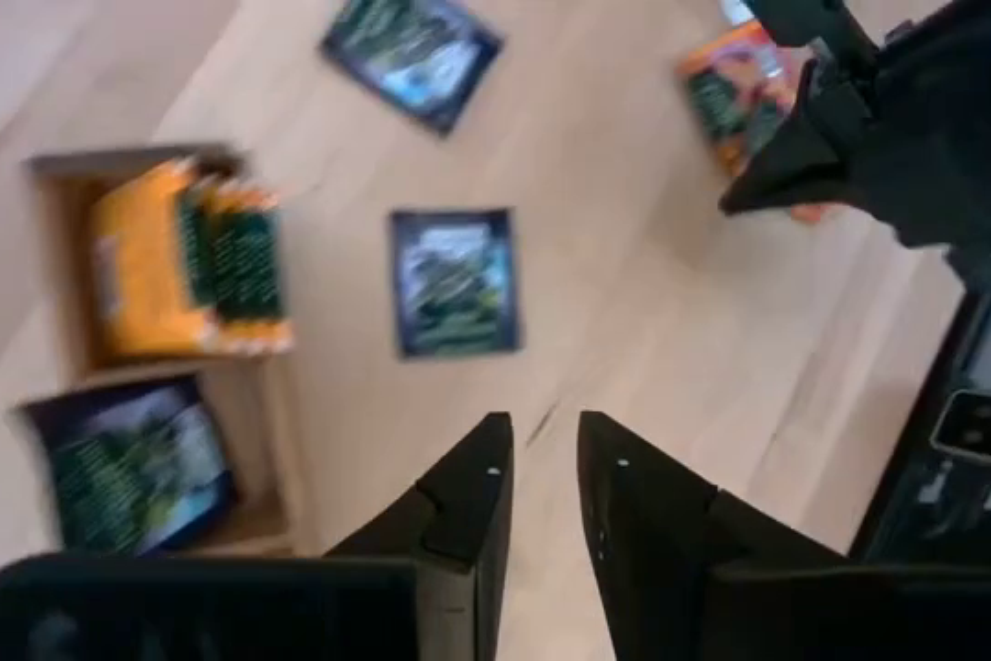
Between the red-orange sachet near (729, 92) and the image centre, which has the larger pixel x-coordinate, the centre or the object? The object
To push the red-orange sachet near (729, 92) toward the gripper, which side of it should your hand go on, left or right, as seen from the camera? Right
